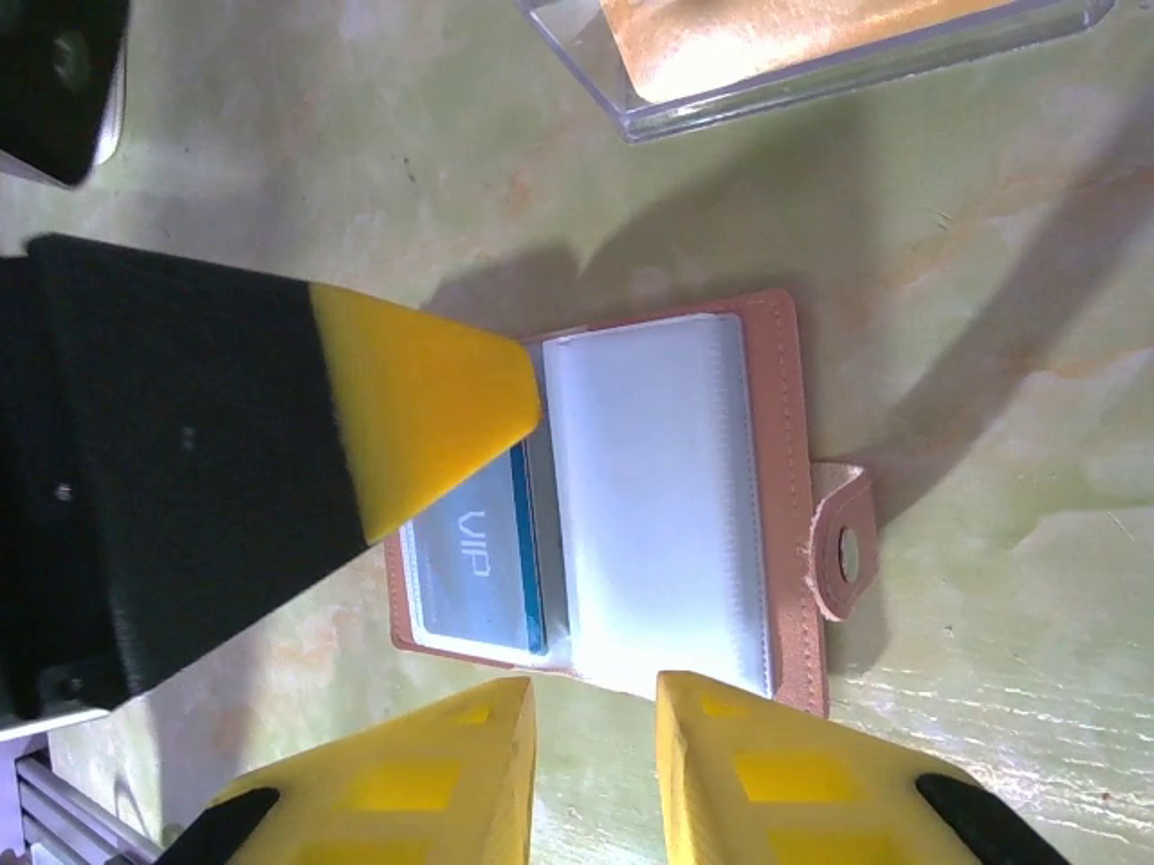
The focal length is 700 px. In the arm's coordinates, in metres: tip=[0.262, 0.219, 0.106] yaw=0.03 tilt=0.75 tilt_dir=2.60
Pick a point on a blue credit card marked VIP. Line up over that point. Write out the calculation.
Blue credit card marked VIP: at (464, 552)
Where the gripper would land: (822, 573)
Gap right in the picture ≈ -0.114 m
Gap up in the picture ≈ -0.009 m (as if seen from straight overhead; perspective puts the point's pixel above the landing spot)
Picture right, in the arm's axes = (cos(yaw), sin(yaw)) = (cos(0.03), sin(0.03)) = (1.000, 0.030)
Picture up, in the arm's axes = (-sin(yaw), cos(yaw)) = (-0.030, 1.000)
Move = gap right × picture right + gap up × picture up = -0.114 × (1.000, 0.030) + (-0.009) × (-0.030, 1.000) = (-0.114, -0.012) m
Goal = tip + move = (0.262, 0.219) + (-0.114, -0.012) = (0.148, 0.207) m
Distance to move = √((-0.114)² + (-0.012)²) = 0.115 m
Already lined up (within 0.02 m)? 0.115 ≥ 0.02, so no
